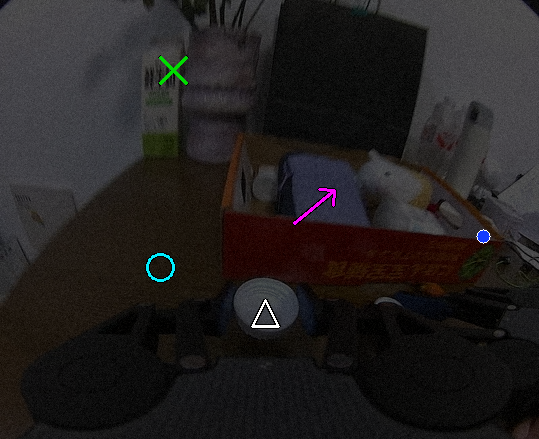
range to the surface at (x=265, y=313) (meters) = 0.13
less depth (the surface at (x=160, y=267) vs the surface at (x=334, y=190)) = surface at (x=160, y=267)
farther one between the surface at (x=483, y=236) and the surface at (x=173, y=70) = surface at (x=173, y=70)
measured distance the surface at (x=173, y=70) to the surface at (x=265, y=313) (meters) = 0.42
